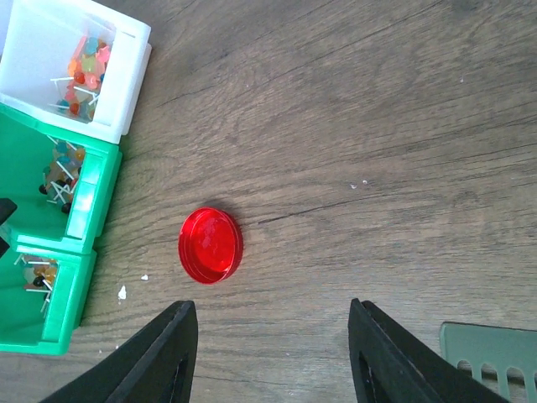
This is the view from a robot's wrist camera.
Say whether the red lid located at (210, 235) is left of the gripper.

yes

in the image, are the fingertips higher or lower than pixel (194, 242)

lower

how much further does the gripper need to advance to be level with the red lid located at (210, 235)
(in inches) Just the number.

7.0

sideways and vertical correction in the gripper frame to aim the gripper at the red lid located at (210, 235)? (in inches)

left by 2.1, down by 3.1

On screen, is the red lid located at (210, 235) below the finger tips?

no

